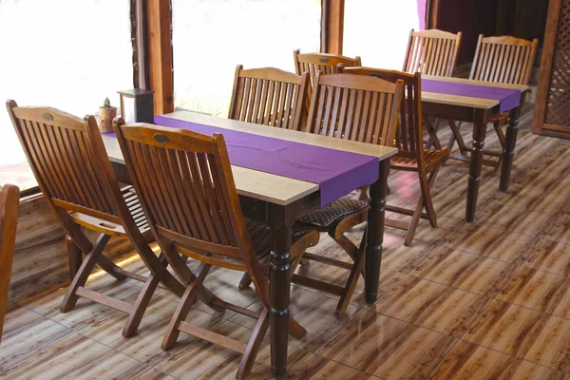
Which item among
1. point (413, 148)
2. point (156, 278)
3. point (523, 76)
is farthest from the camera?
point (523, 76)

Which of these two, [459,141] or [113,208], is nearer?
[113,208]

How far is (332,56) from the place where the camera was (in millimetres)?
4629

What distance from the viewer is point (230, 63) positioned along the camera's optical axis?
4867mm

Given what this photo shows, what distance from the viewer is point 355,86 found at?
3514 mm

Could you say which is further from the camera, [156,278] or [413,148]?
[413,148]

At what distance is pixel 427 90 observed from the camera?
4.69 meters

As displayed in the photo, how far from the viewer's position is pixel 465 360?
9.55 feet

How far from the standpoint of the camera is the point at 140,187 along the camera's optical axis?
8.80ft

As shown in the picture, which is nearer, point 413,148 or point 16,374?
point 16,374

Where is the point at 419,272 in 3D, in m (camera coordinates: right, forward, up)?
(0.75, 3.77, -0.46)

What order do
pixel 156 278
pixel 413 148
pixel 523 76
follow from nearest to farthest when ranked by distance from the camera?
1. pixel 156 278
2. pixel 413 148
3. pixel 523 76

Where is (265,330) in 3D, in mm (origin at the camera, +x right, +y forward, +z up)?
(-82, 2852, -593)

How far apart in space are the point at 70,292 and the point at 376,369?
153 cm

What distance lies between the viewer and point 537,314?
3297 millimetres

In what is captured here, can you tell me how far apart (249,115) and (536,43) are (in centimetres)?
254

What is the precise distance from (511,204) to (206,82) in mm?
2324

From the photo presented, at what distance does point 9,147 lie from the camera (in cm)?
346

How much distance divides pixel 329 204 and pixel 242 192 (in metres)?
0.85

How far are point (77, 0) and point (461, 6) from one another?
5.18 m

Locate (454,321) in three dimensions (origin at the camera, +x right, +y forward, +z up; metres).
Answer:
(0.81, 3.24, -0.63)

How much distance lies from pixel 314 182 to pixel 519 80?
327 cm

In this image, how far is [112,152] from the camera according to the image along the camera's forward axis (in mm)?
3035
